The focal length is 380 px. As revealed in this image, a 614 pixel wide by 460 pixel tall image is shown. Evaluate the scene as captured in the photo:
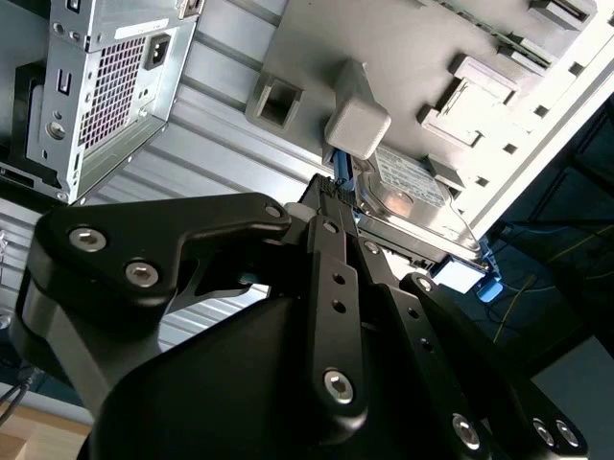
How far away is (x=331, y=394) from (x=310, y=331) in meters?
0.015

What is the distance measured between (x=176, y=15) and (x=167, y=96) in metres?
0.095

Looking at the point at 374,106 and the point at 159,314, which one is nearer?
the point at 159,314

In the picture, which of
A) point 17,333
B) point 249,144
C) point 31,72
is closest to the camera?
point 17,333

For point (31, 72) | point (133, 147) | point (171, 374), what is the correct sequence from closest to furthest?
1. point (171, 374)
2. point (31, 72)
3. point (133, 147)

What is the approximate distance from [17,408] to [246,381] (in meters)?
1.100

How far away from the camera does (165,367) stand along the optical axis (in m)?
0.061

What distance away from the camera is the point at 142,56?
0.267 metres

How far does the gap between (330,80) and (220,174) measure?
14.3 centimetres

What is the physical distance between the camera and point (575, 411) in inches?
58.79

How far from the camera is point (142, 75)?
0.283 metres

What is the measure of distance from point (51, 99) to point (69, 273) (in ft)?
0.505

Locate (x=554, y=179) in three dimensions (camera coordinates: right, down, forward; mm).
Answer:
(792, -154, 1194)

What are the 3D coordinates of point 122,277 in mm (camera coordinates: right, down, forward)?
(-33, 9, 68)

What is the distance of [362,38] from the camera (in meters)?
0.307

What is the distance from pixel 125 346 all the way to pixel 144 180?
35.7cm

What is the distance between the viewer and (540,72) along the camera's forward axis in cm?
29.0

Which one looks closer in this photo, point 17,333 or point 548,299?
point 17,333

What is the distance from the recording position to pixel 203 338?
7.1 cm

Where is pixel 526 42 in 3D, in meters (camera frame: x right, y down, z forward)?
(0.165, -0.139, 0.280)

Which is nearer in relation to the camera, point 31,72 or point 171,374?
point 171,374

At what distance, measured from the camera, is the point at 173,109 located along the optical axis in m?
0.350

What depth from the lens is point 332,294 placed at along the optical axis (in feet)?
0.289
